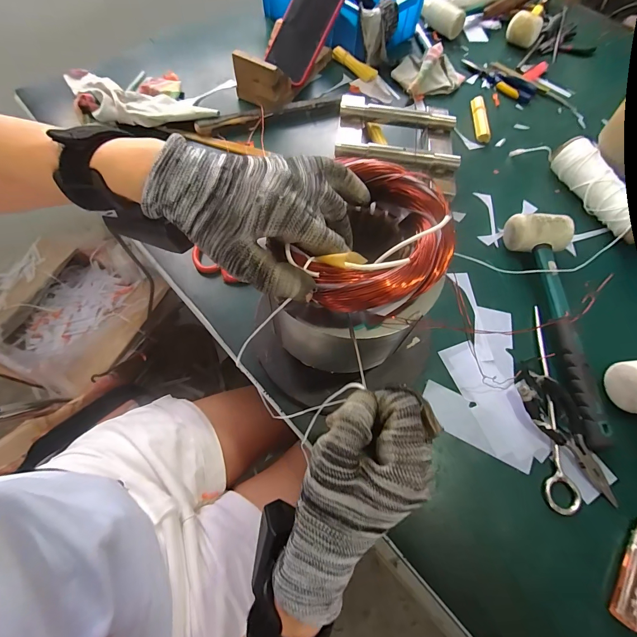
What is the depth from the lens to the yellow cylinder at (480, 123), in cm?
57.4
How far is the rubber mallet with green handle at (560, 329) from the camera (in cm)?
38.7
